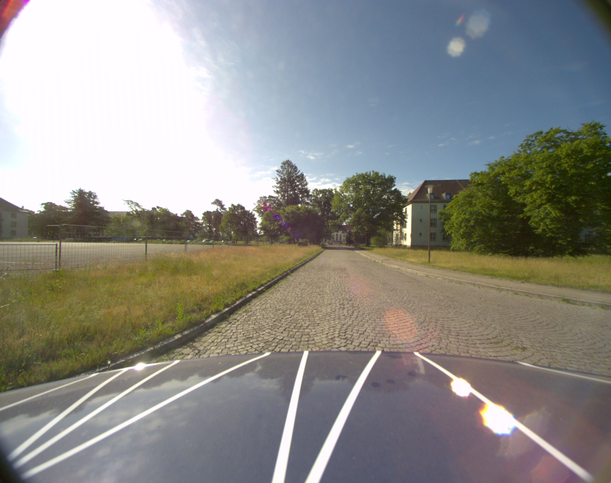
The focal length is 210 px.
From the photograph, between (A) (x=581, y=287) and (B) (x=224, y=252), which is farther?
(B) (x=224, y=252)

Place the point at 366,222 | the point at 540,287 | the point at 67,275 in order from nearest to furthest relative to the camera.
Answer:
the point at 67,275 → the point at 540,287 → the point at 366,222

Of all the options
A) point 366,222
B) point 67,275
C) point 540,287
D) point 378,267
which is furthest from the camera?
point 366,222

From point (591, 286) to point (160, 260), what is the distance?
15503mm

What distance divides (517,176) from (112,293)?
2825cm

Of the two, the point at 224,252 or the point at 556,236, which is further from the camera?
the point at 556,236

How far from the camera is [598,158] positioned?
54.7ft

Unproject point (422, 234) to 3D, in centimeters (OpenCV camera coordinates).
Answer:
(2891, -247, 5377)

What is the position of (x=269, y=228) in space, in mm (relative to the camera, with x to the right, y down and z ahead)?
(-9626, -4064, 55789)

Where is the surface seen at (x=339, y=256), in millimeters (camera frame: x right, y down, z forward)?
(3831, 1514, 24966)

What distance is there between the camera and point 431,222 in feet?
175

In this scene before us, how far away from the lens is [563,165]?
17.7 metres

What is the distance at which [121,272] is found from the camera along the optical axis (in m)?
7.66

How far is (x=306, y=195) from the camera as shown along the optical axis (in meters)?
73.7

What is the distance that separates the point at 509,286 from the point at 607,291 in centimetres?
229

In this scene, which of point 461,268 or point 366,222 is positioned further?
point 366,222

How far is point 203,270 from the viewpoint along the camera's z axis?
872 cm

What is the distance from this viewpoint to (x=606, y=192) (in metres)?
15.7

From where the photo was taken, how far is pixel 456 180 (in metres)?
59.5

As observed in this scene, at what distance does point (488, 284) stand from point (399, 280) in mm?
3415

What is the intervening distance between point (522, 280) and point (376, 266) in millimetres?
8011

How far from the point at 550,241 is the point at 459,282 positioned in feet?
59.2

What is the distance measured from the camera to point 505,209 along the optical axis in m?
21.6
